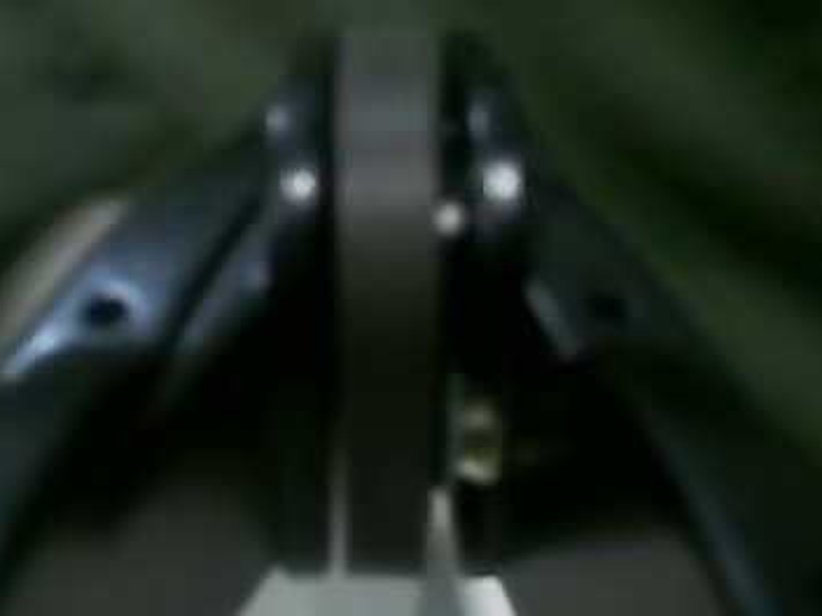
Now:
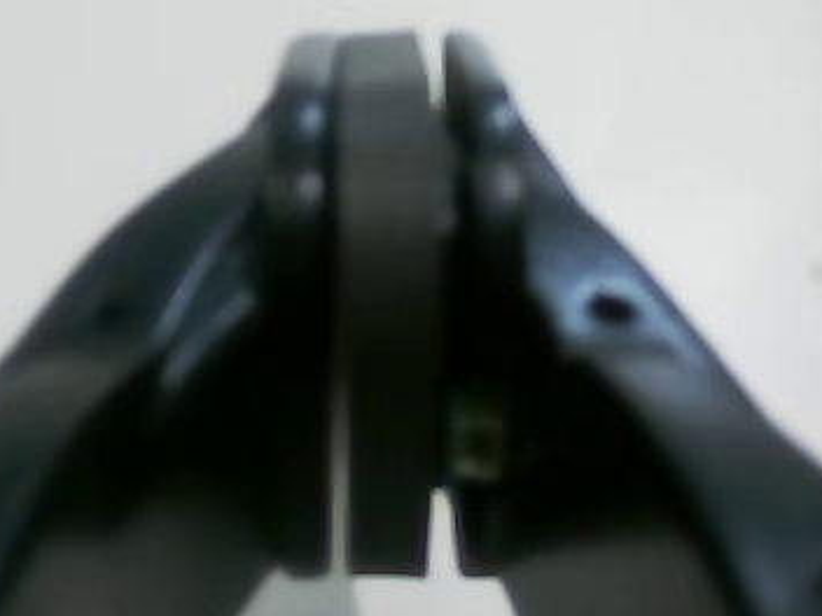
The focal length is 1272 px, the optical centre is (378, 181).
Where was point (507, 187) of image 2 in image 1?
on the gripper
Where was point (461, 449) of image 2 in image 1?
on the gripper
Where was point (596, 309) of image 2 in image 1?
on the gripper
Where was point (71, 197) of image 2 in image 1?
out of view
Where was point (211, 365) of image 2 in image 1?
on the gripper
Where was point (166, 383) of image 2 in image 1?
on the gripper
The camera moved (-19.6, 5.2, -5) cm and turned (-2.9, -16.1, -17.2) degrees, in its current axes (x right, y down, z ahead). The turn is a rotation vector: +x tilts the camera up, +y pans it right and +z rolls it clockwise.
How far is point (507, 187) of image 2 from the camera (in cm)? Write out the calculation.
Same point in image 1: it moves with the camera, so can't triangulate
Depth ≈ 9.6 cm
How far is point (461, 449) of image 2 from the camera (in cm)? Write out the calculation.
Same point in image 1: it moves with the camera, so can't triangulate
Depth ≈ 9.8 cm
